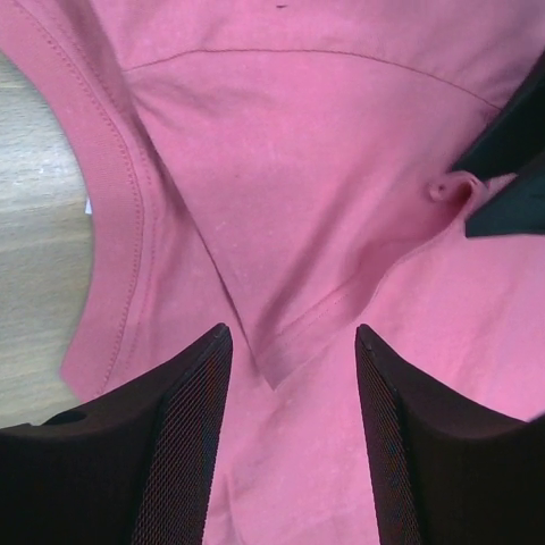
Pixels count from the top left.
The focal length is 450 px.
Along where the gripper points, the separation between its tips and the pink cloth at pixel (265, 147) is 118 millimeters.
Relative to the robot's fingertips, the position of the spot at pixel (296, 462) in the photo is lower.
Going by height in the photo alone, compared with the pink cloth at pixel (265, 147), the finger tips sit lower.
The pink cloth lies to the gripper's left.
